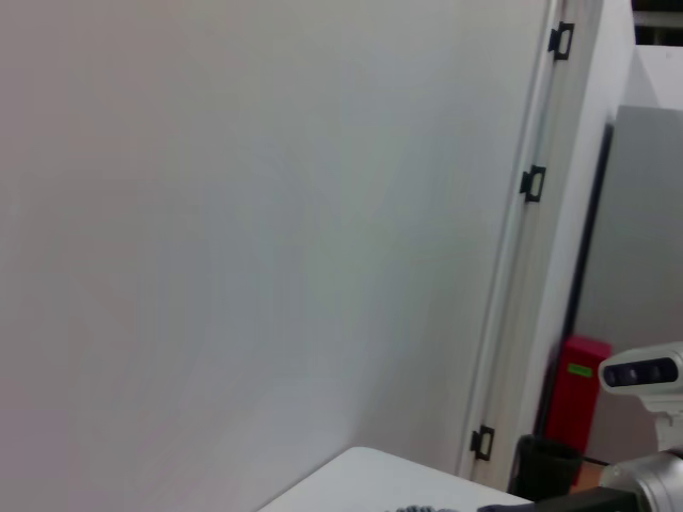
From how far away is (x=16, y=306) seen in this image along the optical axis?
35.4 cm

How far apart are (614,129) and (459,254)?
1946mm

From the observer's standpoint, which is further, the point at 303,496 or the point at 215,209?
the point at 303,496

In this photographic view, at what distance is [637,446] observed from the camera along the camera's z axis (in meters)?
2.669

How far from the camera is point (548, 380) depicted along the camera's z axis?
2.573 m

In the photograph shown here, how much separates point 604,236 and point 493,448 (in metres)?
1.102

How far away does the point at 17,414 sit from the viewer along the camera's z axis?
36.8 cm

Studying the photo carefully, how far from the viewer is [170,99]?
1.403ft

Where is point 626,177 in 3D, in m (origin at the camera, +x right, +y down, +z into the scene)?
(1.201, -0.340, 2.701)

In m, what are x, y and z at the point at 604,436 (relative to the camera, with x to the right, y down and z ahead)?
(1.111, 0.727, 2.707)

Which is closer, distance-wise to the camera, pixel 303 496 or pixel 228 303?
pixel 228 303

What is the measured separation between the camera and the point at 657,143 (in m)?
2.662

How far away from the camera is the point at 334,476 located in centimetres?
75.6

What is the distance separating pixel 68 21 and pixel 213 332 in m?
0.250

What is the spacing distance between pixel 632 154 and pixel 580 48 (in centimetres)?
86.1

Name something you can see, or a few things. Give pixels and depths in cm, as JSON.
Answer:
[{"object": "red box", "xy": [576, 378], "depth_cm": 255.8}]

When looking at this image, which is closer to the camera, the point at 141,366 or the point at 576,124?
the point at 141,366

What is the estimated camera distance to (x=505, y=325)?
2.136 metres
